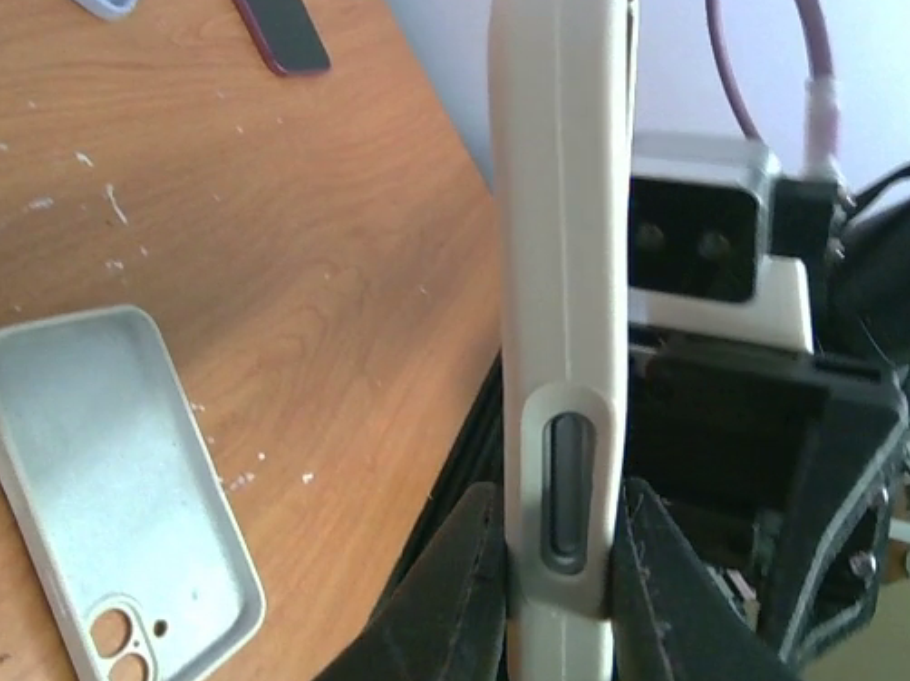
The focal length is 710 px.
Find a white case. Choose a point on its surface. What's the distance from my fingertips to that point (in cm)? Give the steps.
Where the fingertips would meet: at (555, 524), depth ≈ 9.5 cm
White case: at (102, 460), depth ≈ 27.5 cm
Forward = object depth - fingertip depth = 27.5 - 9.5 = 18.0 cm
Right of the fingertips ≈ -17.5 cm
Down from the fingertips ≈ 4.2 cm
Straight-line distance = √(forward² + right² + down²) = √(18.0² + (-17.5)² + 4.2²) = 25.5 cm
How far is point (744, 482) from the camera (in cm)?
20.1
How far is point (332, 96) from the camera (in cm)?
54.0
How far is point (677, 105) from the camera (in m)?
0.73
